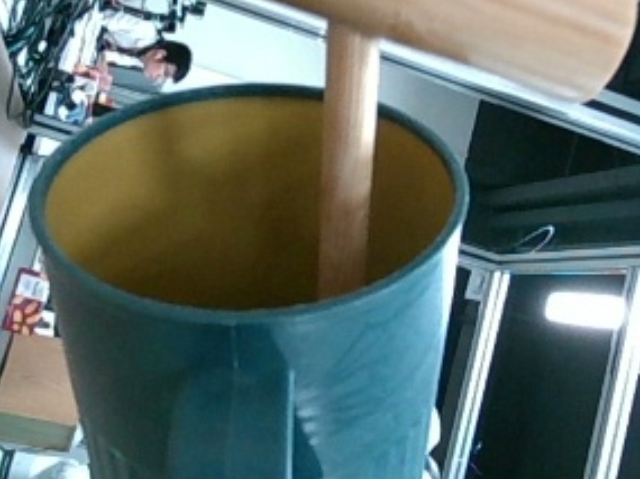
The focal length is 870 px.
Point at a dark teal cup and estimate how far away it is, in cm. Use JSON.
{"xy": [230, 390], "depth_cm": 12.7}
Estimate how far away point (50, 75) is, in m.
1.77
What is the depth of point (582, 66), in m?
0.15
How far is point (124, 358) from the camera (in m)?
0.14
